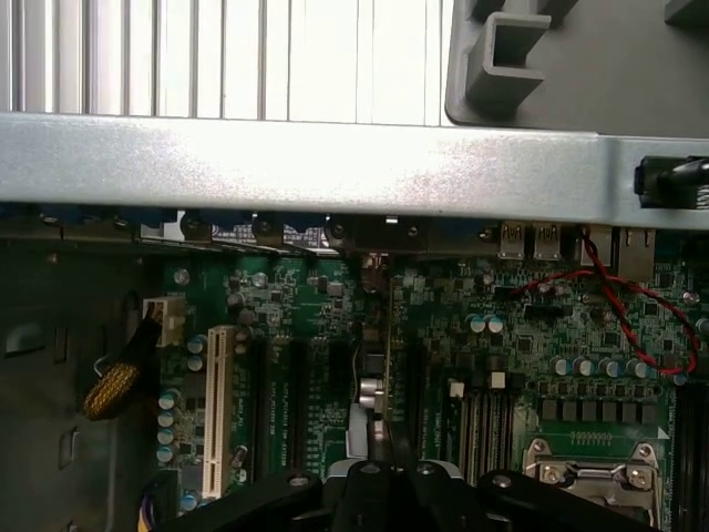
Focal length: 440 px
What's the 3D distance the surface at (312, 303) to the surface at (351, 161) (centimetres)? 15.8
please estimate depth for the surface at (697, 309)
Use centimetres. 23.0
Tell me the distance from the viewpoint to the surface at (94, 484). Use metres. 0.191
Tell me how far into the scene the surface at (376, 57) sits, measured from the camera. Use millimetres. 249
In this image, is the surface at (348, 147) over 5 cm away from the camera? yes
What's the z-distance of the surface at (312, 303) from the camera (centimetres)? 23.2
